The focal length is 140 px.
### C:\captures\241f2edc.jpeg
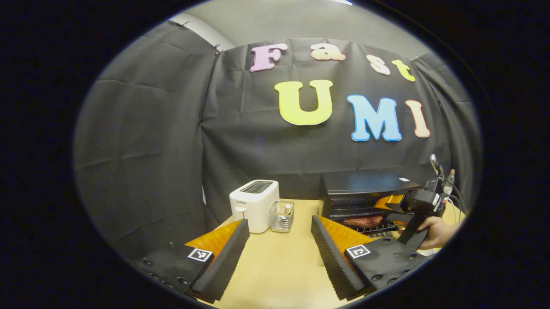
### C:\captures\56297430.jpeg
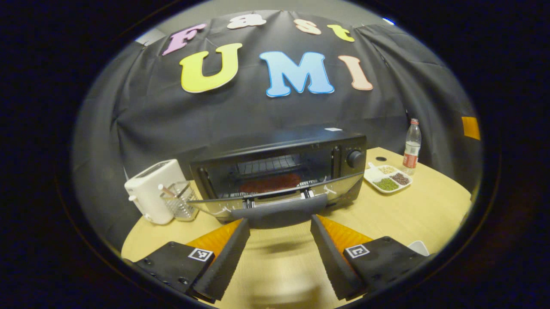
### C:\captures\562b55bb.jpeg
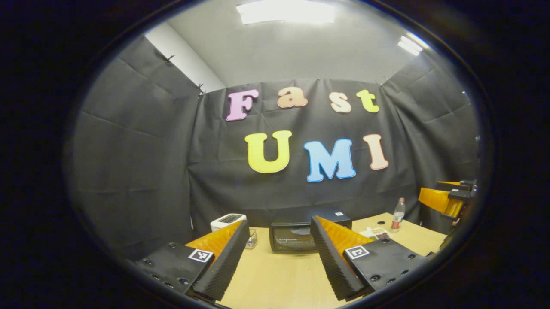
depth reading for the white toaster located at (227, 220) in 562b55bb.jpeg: 639 millimeters
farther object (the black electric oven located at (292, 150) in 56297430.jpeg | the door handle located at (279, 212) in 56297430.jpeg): the black electric oven
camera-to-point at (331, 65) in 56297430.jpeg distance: 579 millimeters
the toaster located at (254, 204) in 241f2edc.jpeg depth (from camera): 402 millimeters
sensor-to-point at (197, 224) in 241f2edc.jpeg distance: 623 millimeters
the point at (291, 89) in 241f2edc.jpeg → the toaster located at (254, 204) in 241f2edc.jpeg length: 749 millimeters
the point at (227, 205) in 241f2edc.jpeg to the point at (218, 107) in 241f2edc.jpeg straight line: 734 millimeters
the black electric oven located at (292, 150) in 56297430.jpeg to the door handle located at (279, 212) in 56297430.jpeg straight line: 121 millimeters
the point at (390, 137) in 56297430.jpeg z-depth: 700 millimeters
